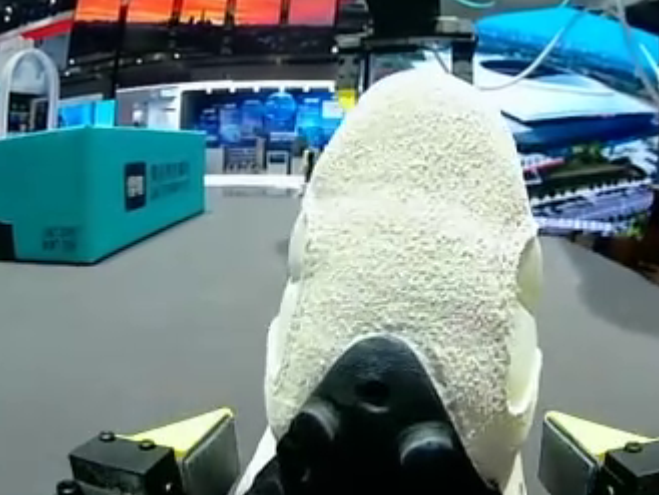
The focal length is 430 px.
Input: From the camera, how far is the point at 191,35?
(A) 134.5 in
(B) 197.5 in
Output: B
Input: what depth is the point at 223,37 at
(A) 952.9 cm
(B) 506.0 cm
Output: B
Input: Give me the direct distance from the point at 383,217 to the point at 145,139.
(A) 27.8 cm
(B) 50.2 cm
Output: B
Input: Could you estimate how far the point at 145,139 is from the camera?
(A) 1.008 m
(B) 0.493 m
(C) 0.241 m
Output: B
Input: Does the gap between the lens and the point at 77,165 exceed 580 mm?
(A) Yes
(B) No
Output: B
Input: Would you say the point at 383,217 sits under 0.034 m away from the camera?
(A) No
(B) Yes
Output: A
